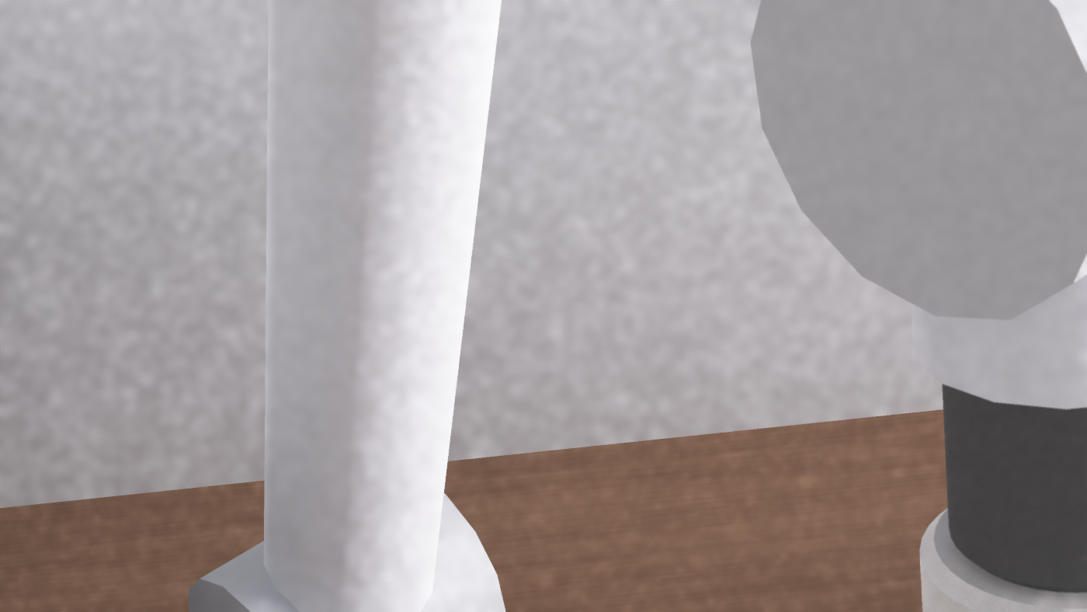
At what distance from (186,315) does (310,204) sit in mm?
482

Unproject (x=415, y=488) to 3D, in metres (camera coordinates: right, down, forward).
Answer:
(-0.045, 0.064, 0.664)

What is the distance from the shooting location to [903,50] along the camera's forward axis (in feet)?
1.190

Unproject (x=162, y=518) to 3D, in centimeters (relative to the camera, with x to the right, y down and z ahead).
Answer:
(-21.9, 12.2, 108.2)

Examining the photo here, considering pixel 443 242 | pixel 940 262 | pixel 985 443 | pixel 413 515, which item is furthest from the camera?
pixel 413 515

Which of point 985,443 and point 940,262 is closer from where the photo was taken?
point 940,262

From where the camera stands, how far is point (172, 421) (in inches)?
42.13

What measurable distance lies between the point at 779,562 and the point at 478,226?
25.0 cm

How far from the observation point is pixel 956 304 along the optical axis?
381 millimetres

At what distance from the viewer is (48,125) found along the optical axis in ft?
3.105

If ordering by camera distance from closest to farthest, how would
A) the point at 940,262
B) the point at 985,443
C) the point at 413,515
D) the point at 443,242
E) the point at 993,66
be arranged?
the point at 993,66, the point at 940,262, the point at 985,443, the point at 443,242, the point at 413,515

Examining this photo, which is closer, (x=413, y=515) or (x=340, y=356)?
(x=340, y=356)

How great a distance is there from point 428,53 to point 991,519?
203mm

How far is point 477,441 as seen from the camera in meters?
1.109

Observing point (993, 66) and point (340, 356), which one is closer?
point (993, 66)

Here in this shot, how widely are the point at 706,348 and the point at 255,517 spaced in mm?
277

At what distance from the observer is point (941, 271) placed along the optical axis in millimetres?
381

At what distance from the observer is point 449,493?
109.3 centimetres

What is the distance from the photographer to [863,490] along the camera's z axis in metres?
1.087

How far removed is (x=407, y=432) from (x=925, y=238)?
29.1cm

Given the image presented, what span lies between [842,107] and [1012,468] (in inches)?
3.54

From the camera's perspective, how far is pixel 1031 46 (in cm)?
33.9

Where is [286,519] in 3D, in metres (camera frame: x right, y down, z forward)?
(-0.093, 0.077, 0.681)
